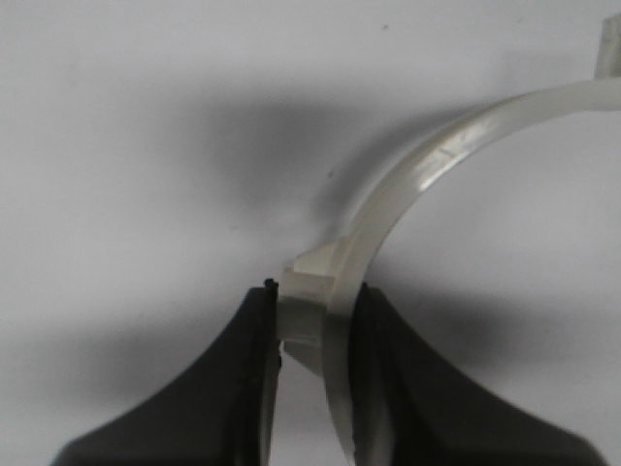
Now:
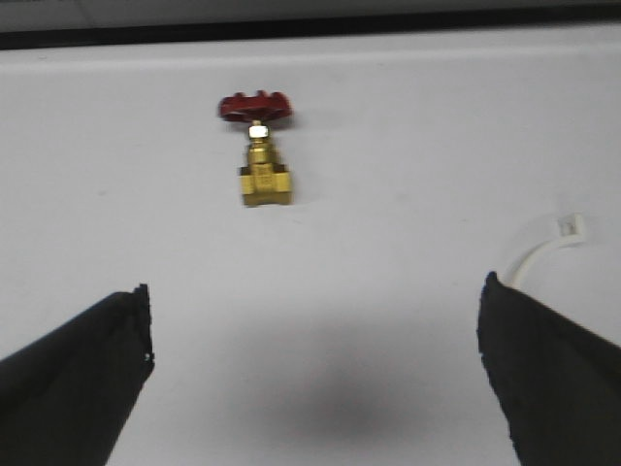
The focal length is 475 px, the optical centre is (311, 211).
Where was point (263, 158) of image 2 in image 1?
out of view
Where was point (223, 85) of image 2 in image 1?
out of view
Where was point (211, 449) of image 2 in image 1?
out of view
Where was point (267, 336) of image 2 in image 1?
out of view
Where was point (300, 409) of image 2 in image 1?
out of view
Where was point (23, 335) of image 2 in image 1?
out of view
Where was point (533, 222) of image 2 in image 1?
[522, 53]
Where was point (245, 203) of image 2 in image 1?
out of view
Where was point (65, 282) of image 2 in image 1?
out of view
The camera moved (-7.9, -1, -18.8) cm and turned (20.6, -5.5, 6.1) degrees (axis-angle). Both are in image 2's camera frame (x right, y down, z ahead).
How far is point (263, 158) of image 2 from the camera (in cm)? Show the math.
Same point in image 1: out of view, so can't triangulate
Depth by eye ≈ 31.7 cm
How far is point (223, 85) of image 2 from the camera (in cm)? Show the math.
Same point in image 1: out of view, so can't triangulate
Depth by eye ≈ 35.9 cm
